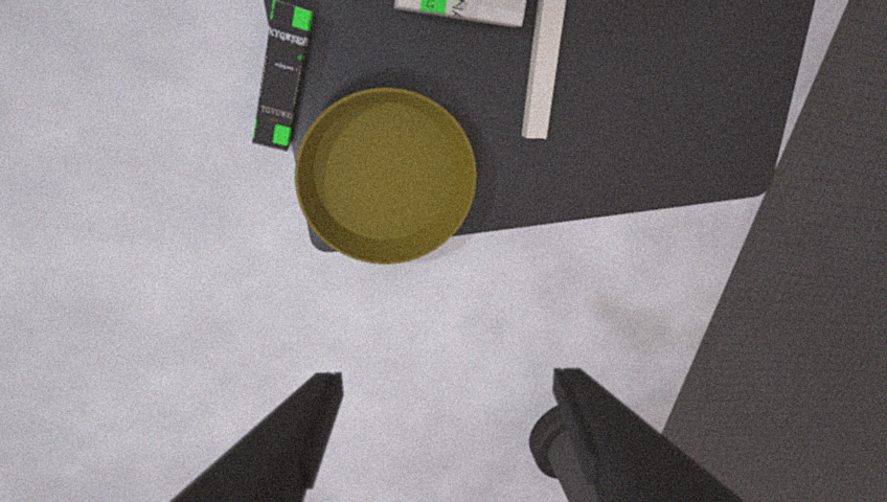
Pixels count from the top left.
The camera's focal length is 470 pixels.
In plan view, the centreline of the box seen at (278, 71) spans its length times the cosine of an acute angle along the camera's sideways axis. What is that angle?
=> 73°
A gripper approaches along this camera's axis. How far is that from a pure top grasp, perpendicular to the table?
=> 26°
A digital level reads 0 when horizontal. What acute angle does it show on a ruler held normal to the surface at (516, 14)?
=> 90°
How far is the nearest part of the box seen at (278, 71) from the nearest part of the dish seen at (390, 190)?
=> 1.0 centimetres
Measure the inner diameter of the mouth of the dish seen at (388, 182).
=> 11.5 centimetres
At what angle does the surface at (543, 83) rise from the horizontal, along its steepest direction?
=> 0°
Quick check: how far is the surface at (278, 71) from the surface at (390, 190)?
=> 10.3 centimetres
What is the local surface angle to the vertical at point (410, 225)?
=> 90°
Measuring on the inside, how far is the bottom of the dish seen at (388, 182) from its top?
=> 2.1 centimetres
